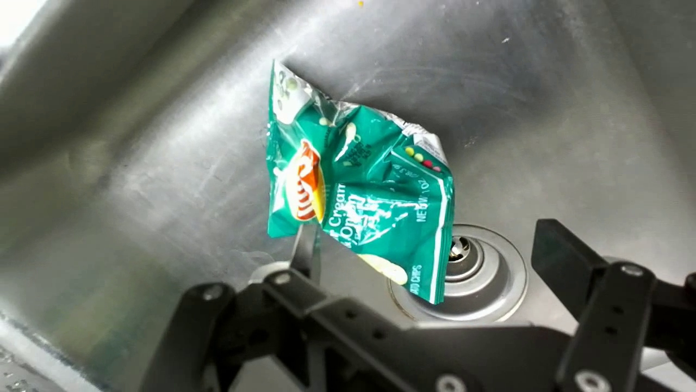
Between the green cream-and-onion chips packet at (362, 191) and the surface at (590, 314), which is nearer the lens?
The surface at (590, 314).
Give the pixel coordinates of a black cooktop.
Not found.
